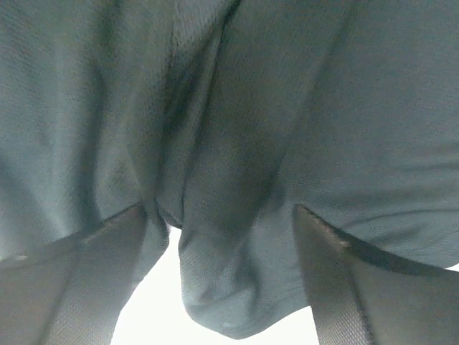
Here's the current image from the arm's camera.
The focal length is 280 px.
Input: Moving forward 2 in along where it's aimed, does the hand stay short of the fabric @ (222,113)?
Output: no
